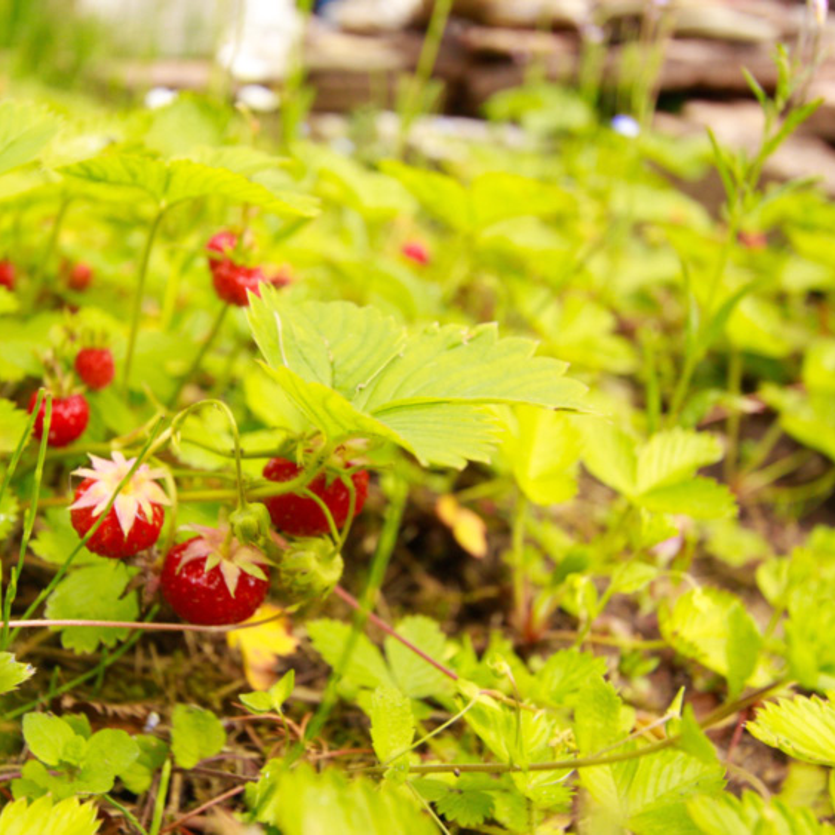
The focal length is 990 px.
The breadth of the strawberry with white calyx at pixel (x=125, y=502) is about 0.014 metres.
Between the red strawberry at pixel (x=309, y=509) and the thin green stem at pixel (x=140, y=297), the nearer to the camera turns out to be the red strawberry.
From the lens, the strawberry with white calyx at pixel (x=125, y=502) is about 0.140 metres away.
